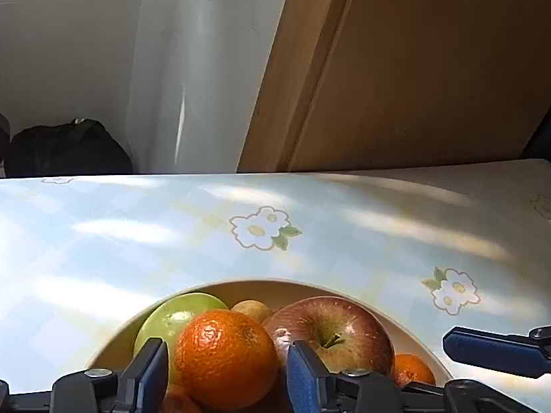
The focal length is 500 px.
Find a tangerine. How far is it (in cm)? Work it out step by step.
Pixel: (225, 354)
Opposite edges: (208, 311), (243, 408)
Size in pixels = √((243 - 208)² + (408 - 311)²) = 103 px
Physical size ≈ 3.7 cm
Depth = focal length · physical size / size in pixels = 500 · 3.7 / 103 = 18.0 cm
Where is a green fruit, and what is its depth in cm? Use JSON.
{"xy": [165, 324], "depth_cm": 20.2}
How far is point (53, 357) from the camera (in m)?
0.23
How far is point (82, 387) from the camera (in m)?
0.10
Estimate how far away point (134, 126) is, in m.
0.97
